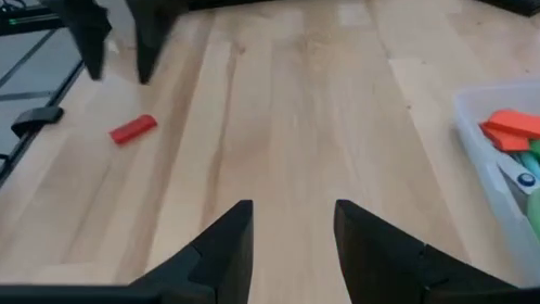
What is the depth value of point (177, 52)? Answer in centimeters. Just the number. 49.9
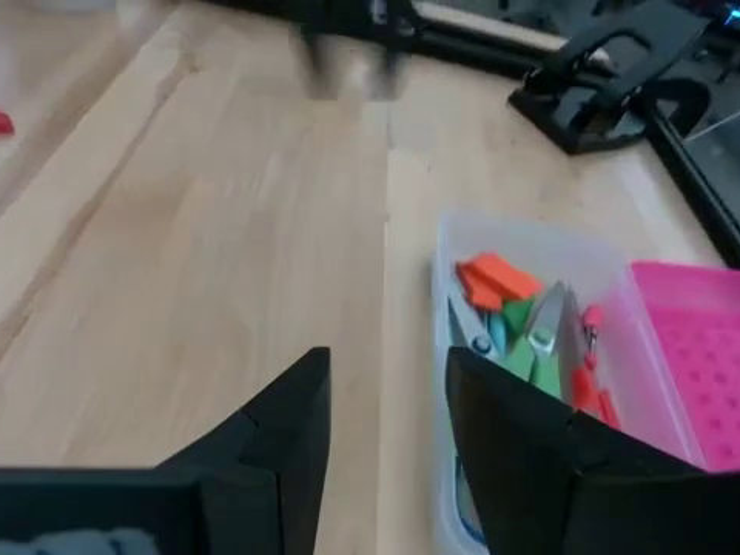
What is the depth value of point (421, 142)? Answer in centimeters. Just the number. 45.1
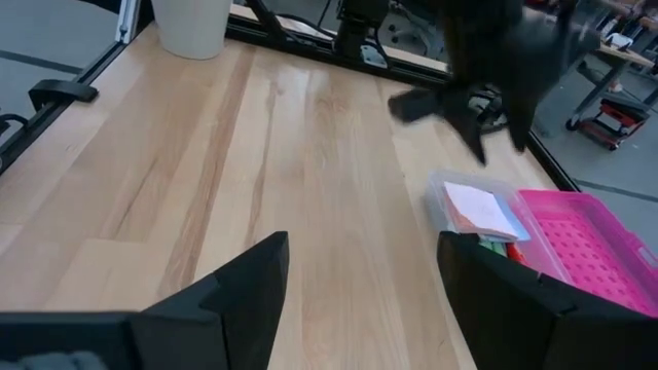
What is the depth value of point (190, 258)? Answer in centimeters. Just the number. 29.1
